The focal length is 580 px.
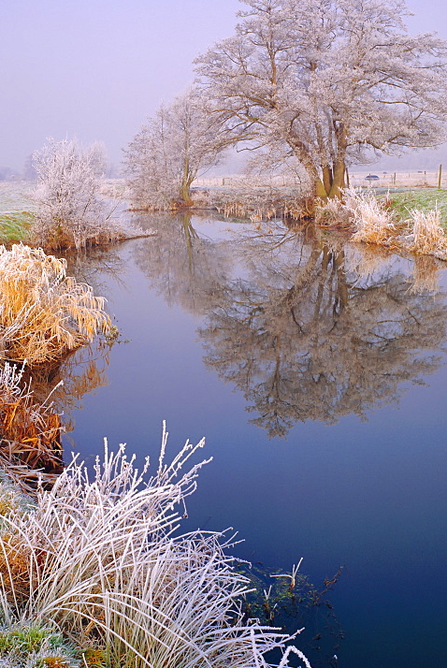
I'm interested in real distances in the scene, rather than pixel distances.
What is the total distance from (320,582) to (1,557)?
79.4 inches

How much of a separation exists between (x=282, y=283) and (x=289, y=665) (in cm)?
1084

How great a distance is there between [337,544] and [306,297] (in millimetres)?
8236

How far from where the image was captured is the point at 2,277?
7.43m

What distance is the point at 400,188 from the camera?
32.2 m

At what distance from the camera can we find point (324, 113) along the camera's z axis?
23740 mm

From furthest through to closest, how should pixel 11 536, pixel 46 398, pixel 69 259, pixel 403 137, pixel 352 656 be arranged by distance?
pixel 403 137, pixel 69 259, pixel 46 398, pixel 352 656, pixel 11 536

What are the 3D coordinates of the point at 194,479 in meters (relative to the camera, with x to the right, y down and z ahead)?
(-0.24, 1.22, 4.94)

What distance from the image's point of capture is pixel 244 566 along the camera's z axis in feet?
12.8

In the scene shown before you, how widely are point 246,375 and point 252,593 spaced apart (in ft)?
14.0

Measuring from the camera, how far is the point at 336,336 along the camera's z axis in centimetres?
944

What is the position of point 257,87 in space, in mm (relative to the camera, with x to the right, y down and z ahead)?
(1411, -10198, 23528)

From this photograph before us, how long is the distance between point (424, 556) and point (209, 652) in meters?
2.19

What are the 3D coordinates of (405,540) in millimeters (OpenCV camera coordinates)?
(1302, 1471, 4230)

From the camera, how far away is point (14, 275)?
7438 millimetres

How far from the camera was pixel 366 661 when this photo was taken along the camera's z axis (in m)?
3.20

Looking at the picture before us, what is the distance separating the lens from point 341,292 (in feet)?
40.7

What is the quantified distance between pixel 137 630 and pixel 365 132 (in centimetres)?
2205

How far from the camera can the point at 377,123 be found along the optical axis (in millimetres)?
21579

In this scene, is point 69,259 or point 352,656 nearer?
point 352,656

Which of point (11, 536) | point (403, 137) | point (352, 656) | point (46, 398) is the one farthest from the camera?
point (403, 137)

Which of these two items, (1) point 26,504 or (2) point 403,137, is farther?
(2) point 403,137

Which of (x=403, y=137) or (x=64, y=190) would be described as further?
(x=403, y=137)
